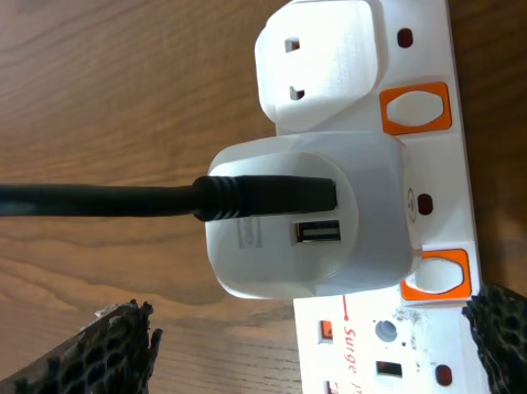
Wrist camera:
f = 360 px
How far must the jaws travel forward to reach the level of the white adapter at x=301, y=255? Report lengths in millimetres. 13 millimetres forward.
